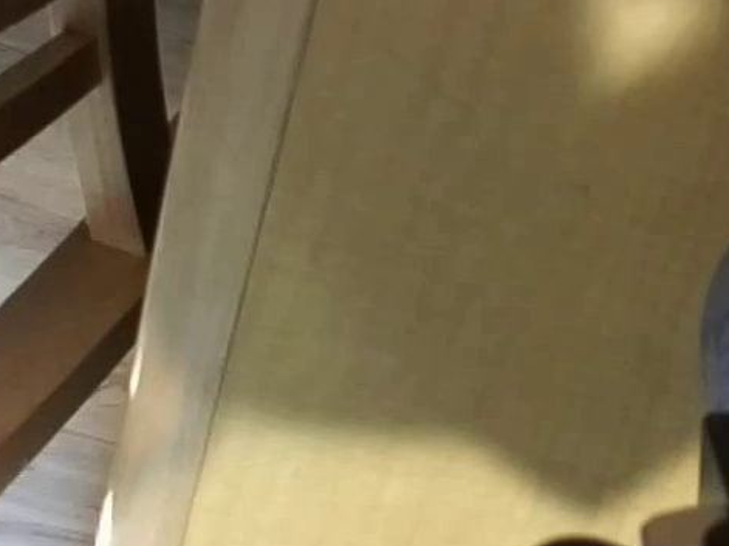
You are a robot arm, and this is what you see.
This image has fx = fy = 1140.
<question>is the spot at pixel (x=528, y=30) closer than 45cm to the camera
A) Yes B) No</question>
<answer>A)</answer>
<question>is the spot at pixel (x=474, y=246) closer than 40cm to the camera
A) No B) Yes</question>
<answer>B)</answer>
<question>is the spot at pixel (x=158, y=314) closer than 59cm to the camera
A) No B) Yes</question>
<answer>B)</answer>
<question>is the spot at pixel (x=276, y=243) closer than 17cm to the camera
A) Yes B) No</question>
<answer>B)</answer>
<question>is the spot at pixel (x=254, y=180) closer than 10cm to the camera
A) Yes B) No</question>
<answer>B)</answer>
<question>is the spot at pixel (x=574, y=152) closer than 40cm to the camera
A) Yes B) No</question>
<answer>A)</answer>
